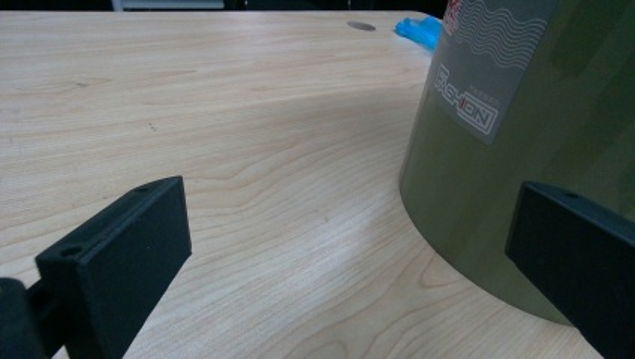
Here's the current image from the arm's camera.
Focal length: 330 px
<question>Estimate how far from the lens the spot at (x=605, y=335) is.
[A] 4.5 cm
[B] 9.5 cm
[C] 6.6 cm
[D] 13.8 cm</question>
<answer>C</answer>
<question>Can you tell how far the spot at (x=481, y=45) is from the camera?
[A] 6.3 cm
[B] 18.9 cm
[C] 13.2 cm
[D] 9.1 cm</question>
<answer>C</answer>
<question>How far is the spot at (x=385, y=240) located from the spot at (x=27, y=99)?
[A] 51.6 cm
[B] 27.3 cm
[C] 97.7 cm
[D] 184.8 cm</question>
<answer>B</answer>
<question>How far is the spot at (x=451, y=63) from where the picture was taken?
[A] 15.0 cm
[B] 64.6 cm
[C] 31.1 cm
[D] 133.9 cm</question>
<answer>A</answer>
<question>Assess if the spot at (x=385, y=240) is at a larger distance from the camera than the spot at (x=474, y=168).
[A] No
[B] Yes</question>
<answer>B</answer>
